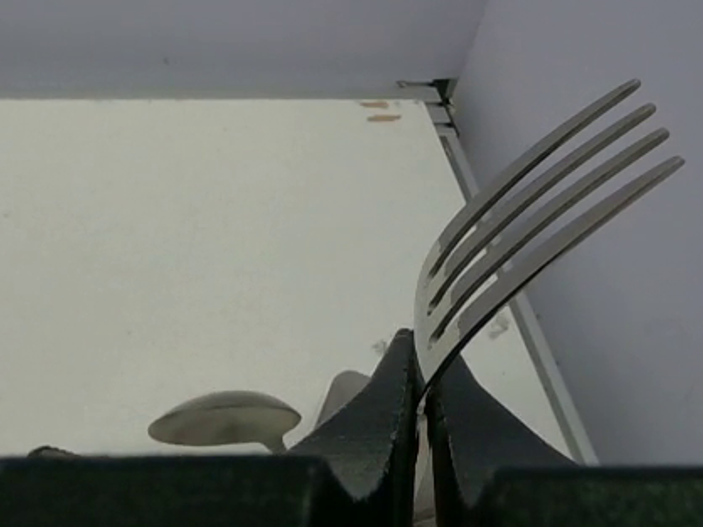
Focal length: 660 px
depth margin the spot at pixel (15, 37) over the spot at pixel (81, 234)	7.0 cm
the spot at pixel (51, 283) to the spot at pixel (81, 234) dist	4.1 cm
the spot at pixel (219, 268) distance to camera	46.0 cm
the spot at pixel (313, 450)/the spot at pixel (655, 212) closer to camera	the spot at pixel (313, 450)
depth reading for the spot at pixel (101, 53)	55.3 cm
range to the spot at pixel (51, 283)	43.4 cm
